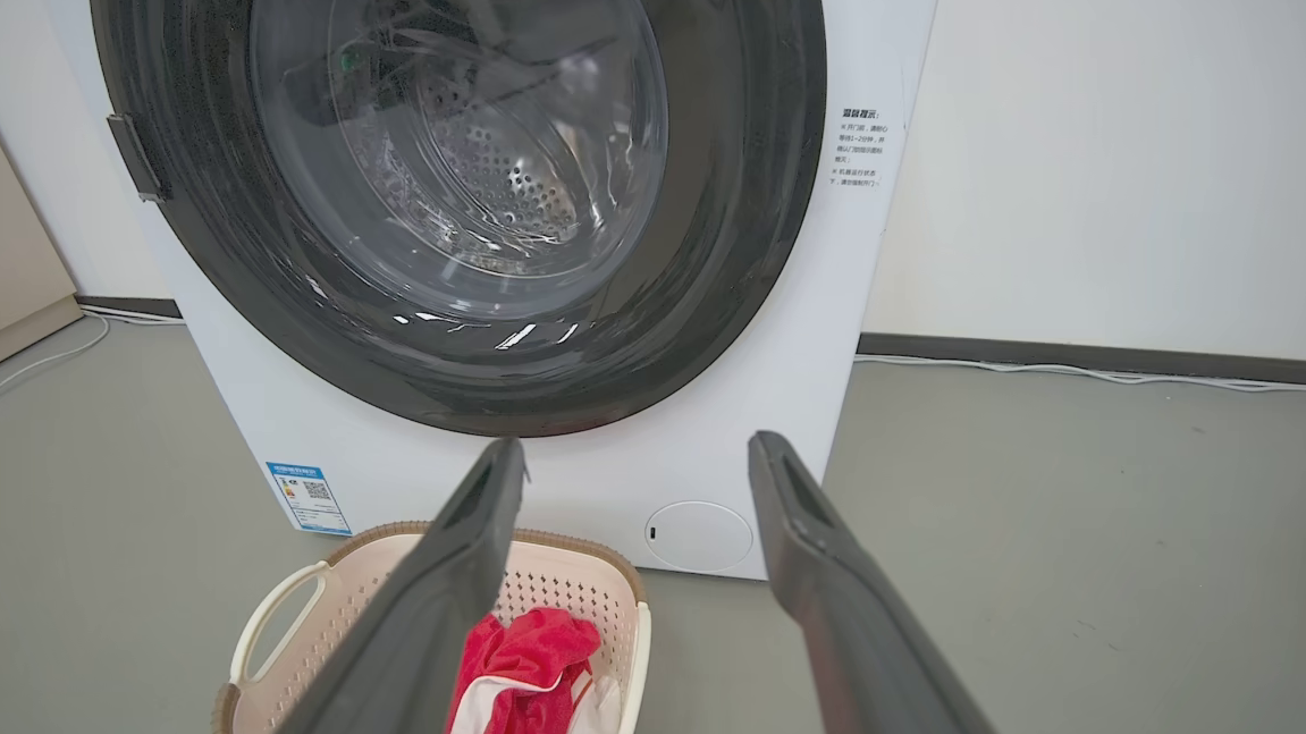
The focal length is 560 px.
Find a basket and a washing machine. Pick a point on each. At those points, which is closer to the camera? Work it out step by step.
Basket: at (569, 573), depth ~ 54.4 cm
Washing machine: at (514, 165), depth ~ 45.7 cm
Compare the depths: 45.7 < 54.4
Closer: washing machine
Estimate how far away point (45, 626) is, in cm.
63.9
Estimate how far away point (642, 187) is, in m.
0.43
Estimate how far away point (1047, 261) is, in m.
1.03
